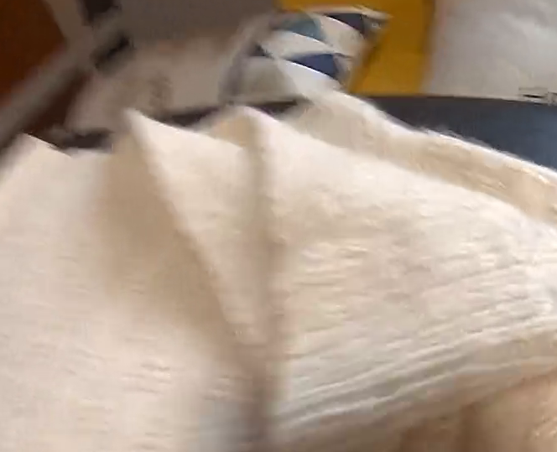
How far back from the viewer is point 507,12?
1.809 feet

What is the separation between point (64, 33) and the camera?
147.4 cm

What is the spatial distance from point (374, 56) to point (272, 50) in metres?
0.203

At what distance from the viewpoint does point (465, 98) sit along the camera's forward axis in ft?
1.024

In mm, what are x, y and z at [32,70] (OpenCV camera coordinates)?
(-744, -503, 1393)

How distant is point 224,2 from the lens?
891 millimetres

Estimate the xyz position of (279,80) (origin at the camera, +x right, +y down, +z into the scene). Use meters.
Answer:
(-0.003, -0.189, 0.648)

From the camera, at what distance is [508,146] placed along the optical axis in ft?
0.866

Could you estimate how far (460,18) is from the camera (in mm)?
598

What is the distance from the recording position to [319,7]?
78.6 cm

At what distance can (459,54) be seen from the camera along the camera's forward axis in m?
0.572

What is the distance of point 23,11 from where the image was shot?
132.5cm

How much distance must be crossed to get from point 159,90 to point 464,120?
538mm

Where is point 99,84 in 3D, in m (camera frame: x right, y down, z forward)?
(-0.311, -0.257, 0.839)
